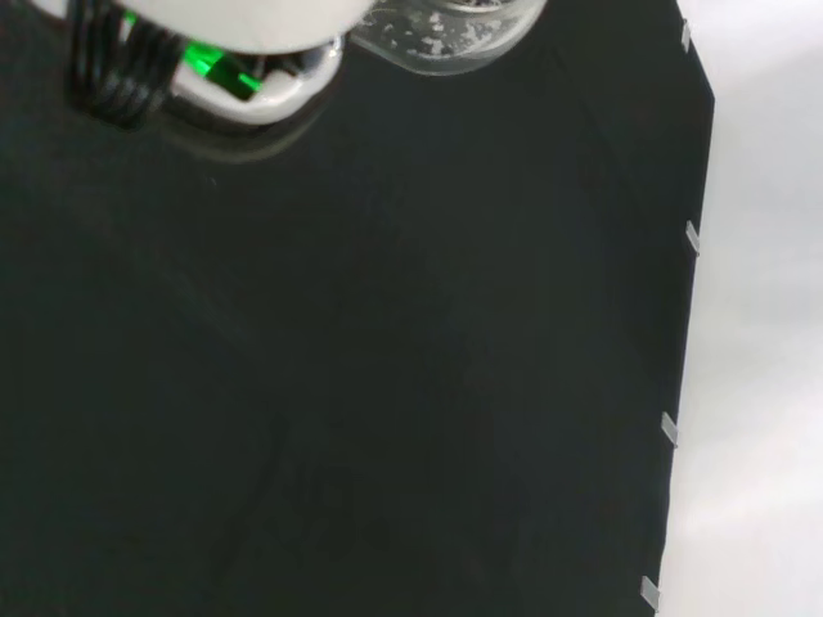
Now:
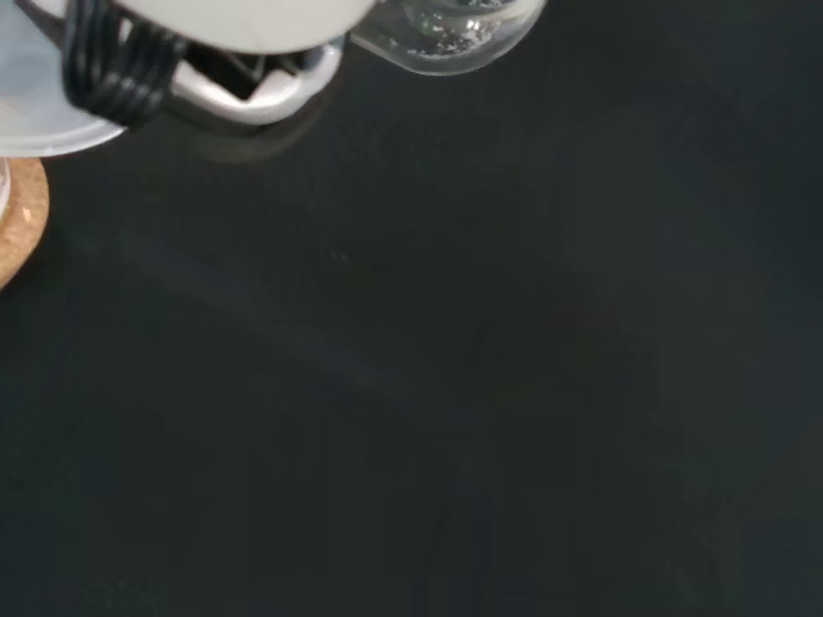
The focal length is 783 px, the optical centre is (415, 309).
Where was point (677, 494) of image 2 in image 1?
[490, 483]
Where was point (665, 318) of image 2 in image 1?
[509, 314]
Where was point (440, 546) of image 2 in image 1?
[260, 501]
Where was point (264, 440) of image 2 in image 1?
[90, 357]
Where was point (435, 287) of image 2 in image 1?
[303, 233]
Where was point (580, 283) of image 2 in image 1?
[441, 263]
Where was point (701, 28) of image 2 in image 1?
[586, 50]
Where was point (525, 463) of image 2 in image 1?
[359, 430]
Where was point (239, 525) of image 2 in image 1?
[45, 445]
